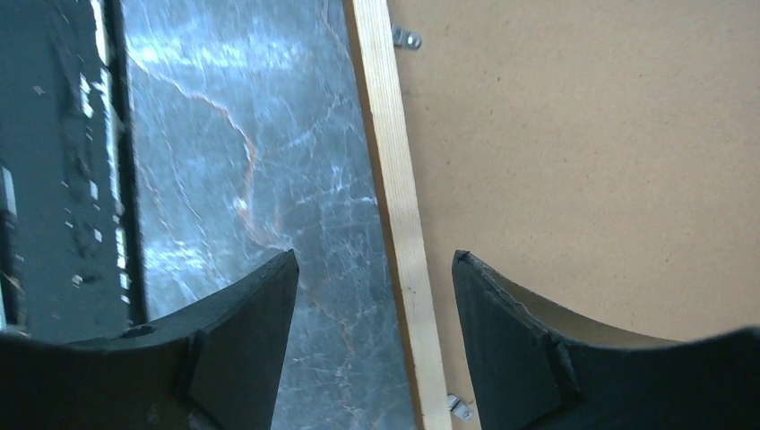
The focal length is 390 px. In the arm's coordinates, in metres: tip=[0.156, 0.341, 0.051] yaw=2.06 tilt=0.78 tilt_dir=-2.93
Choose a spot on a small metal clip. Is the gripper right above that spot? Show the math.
Small metal clip: at (407, 39)
Spot straight below the gripper: (351, 237)
Gap right in the picture ≈ 0.026 m
Gap up in the picture ≈ 0.094 m
Picture right, in the arm's axes = (cos(yaw), sin(yaw)) = (cos(2.06), sin(2.06)) = (-0.470, 0.883)
Picture up, in the arm's axes = (-sin(yaw), cos(yaw)) = (-0.883, -0.470)
Move = gap right × picture right + gap up × picture up = 0.026 × (-0.470, 0.883) + 0.094 × (-0.883, -0.470) = (-0.095, -0.021) m
Target = tip + move = (0.156, 0.341) + (-0.095, -0.021) = (0.061, 0.320) m
Length of the move = √((-0.095)² + (-0.021)²) = 0.097 m
Lined up (within 0.02 m)? 0.097 ≥ 0.02, so no
